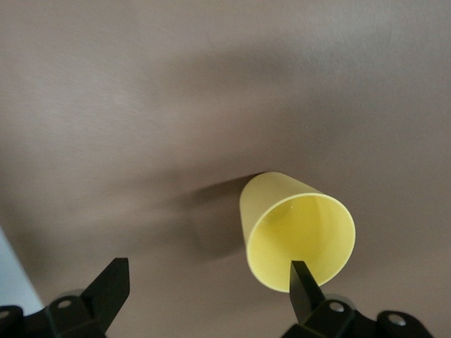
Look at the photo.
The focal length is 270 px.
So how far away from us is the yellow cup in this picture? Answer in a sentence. Its depth is about 26.0 cm.
